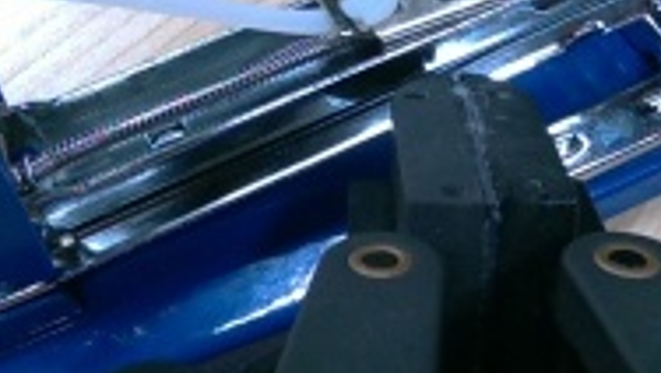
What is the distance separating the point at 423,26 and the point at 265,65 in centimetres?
2.2

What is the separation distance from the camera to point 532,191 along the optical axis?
6.8 cm

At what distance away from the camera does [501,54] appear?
0.345 ft

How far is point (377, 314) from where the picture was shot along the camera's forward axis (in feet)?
0.187

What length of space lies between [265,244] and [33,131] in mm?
33

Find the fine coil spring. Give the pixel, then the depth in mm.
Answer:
(181, 110), 98 mm

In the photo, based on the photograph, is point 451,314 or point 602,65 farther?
point 602,65

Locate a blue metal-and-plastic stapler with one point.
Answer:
(339, 237)

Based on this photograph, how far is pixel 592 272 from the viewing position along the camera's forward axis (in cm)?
6.1

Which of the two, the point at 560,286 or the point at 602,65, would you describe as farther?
the point at 602,65

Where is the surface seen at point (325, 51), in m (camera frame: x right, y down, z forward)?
(0.000, -0.018, 0.102)

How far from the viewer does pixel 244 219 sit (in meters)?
0.103

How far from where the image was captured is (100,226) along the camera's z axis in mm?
98

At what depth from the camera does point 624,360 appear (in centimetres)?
5.3

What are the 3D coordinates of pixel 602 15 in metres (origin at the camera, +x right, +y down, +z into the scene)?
(0.041, -0.025, 0.109)

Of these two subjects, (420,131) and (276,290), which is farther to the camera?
(276,290)

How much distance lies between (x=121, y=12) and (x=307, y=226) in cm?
6.6

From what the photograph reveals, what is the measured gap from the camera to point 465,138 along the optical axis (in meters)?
0.076
